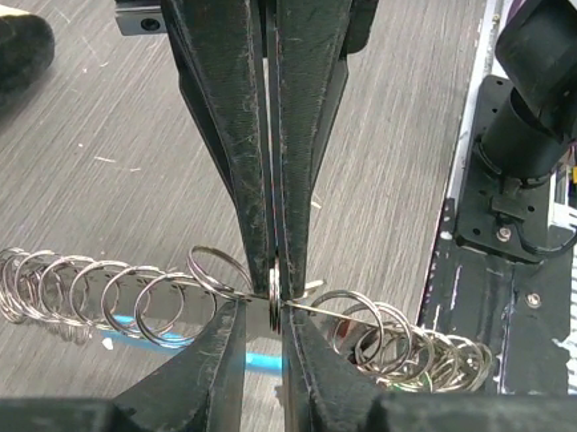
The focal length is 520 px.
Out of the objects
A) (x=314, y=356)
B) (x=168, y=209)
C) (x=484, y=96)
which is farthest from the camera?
(x=484, y=96)

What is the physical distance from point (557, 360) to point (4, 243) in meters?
0.398

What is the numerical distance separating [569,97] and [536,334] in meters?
0.163

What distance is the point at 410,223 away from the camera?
41.5 cm

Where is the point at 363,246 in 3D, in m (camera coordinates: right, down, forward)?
(0.057, 0.024, 0.398)

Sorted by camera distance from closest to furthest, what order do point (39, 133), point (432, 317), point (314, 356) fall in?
point (314, 356) < point (432, 317) < point (39, 133)

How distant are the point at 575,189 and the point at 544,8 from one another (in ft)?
0.576

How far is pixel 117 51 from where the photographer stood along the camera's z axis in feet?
1.589

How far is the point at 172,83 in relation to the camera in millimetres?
469

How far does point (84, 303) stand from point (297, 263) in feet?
0.215

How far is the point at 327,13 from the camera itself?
11.1cm

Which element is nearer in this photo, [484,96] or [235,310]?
[235,310]

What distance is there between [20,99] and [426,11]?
0.416 meters

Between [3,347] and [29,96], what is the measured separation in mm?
224

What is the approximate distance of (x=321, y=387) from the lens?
0.275 ft

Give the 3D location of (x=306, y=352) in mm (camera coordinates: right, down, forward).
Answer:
(4, 27, 102)

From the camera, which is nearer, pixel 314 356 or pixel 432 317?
pixel 314 356

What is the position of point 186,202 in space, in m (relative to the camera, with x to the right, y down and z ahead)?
(-0.078, -0.010, 0.400)

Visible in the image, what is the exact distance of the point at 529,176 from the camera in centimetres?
42.9

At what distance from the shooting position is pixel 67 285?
0.150m

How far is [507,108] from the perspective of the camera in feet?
1.360

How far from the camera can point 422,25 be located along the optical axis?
56.2cm

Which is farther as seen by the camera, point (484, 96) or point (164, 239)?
point (484, 96)
